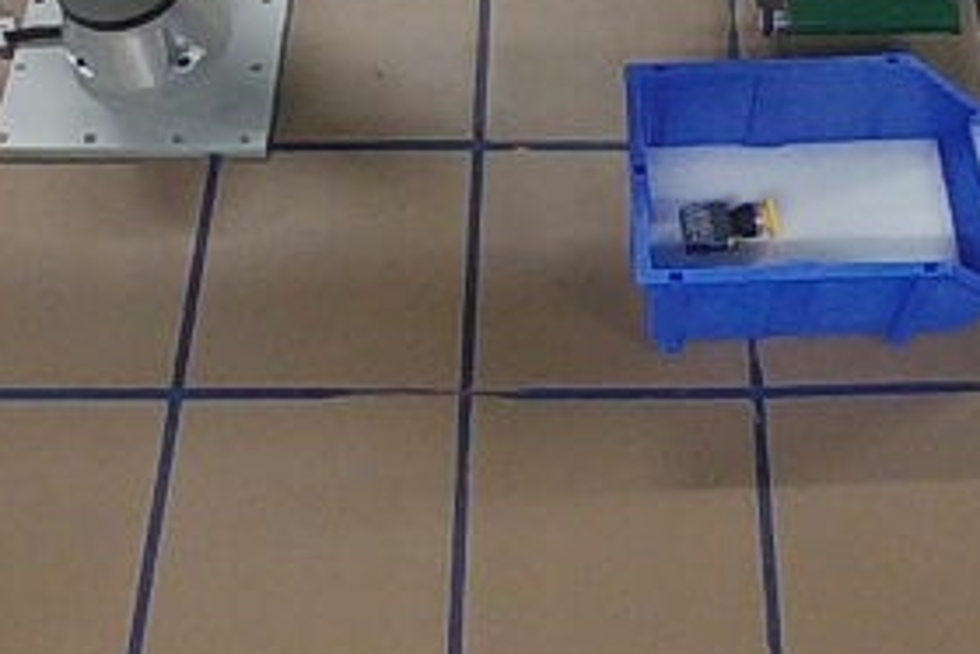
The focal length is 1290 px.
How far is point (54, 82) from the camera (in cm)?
119.8
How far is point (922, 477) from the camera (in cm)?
102.3
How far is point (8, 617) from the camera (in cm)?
97.5
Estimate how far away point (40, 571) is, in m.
0.991
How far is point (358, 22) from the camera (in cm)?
125.5
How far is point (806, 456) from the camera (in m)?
1.029
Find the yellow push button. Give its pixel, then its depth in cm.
(705, 225), 107.3 cm
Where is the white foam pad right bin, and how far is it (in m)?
(841, 204), 1.112 m
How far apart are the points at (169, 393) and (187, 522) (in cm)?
11.2
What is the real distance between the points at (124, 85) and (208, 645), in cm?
51.0
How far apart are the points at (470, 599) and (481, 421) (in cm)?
14.2
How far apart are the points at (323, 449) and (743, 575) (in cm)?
34.8
